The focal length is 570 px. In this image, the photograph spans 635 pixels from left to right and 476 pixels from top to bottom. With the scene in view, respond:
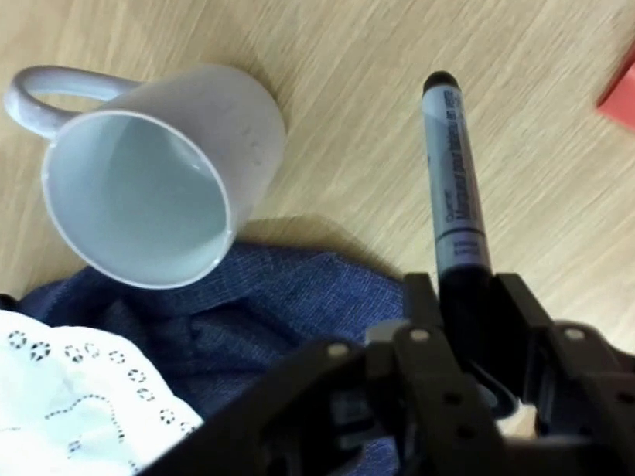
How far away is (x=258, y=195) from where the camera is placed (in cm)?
31.1

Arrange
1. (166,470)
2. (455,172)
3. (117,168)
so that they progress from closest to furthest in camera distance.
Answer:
(166,470), (455,172), (117,168)

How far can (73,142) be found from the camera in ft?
0.901

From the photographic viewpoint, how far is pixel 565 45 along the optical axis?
12.36 inches

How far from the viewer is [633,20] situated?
0.303 m

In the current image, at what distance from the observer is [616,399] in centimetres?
9.3

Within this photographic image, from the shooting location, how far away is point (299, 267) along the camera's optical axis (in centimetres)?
38.9

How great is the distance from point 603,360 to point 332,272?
0.955 ft

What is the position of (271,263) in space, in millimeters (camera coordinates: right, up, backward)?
(-30, -18, -386)

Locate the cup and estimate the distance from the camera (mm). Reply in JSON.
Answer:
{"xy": [241, 127], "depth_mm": 287}

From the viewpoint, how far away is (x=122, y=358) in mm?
363

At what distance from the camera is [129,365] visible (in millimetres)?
365

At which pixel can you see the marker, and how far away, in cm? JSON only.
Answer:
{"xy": [452, 170], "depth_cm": 19.4}

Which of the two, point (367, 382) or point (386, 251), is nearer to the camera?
point (367, 382)

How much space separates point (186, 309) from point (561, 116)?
0.278 m

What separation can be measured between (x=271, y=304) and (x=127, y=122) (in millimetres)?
170

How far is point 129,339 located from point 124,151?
0.453ft

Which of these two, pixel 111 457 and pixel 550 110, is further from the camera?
pixel 111 457

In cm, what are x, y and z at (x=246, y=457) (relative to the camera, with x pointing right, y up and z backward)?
(-1.1, -3.5, -9.0)
